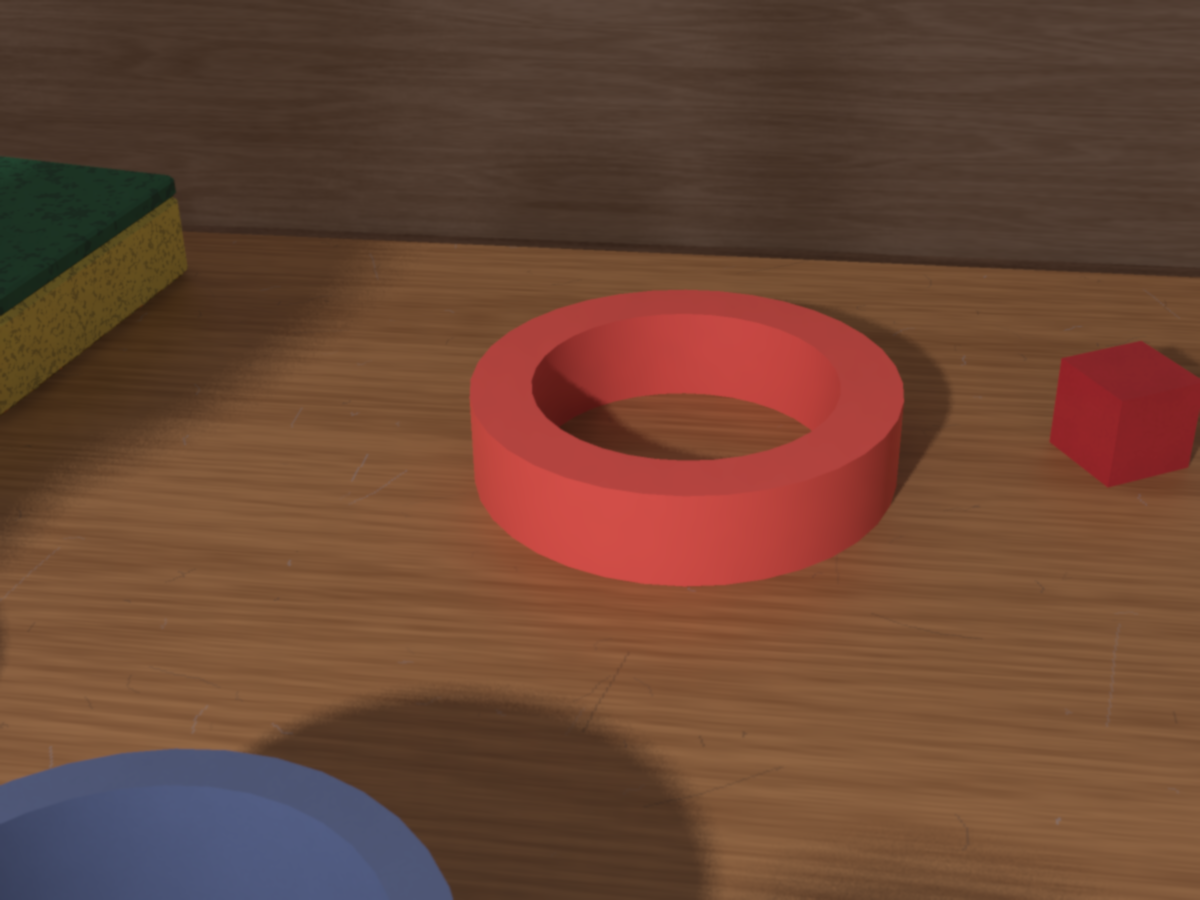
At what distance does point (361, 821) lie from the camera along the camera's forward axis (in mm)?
237

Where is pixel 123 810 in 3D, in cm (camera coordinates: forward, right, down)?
(24.6, -7.1, 5.4)

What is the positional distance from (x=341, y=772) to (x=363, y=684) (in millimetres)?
27

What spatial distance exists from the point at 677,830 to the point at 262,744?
0.280ft

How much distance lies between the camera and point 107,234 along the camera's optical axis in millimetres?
477

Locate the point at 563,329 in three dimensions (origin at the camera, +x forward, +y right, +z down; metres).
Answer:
(0.432, -0.010, -0.032)

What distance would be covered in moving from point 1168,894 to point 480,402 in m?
0.191

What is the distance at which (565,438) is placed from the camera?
38.3 cm

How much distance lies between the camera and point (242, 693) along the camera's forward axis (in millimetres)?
342

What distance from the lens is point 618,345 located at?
44.0cm

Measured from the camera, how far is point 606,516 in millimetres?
368

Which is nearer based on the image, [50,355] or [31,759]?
[31,759]

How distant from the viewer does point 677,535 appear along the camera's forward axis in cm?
36.6

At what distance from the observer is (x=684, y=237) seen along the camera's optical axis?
2.819m

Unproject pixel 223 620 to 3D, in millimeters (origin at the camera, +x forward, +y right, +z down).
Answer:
(364, -83, 38)

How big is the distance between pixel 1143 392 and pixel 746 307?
0.344 ft

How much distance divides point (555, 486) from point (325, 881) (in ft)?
0.466

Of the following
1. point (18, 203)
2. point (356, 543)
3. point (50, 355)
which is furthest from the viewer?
point (18, 203)

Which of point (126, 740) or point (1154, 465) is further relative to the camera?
point (1154, 465)

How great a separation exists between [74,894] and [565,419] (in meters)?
0.214

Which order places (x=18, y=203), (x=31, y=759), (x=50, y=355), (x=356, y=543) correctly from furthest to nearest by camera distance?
1. (x=18, y=203)
2. (x=50, y=355)
3. (x=356, y=543)
4. (x=31, y=759)

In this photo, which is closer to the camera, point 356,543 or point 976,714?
point 976,714

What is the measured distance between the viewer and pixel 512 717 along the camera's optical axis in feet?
1.097
